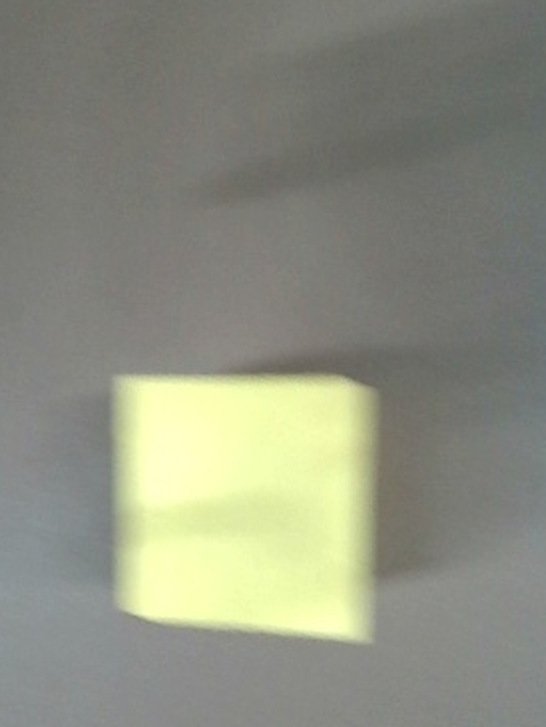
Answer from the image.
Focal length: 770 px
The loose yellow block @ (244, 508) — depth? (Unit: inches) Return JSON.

{"result_in": 7.4}

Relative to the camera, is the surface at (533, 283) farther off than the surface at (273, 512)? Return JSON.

{"result": true}

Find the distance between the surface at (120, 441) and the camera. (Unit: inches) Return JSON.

{"result_in": 10.0}

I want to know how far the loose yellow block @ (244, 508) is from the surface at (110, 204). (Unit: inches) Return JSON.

{"result_in": 4.9}

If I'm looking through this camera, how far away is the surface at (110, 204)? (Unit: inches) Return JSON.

{"result_in": 10.3}

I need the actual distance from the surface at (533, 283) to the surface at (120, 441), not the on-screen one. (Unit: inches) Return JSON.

{"result_in": 5.4}

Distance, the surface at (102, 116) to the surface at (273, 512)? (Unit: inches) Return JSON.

{"result_in": 6.1}

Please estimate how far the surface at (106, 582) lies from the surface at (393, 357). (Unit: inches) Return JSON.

{"result_in": 4.7}

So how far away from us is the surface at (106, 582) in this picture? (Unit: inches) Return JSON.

{"result_in": 9.9}

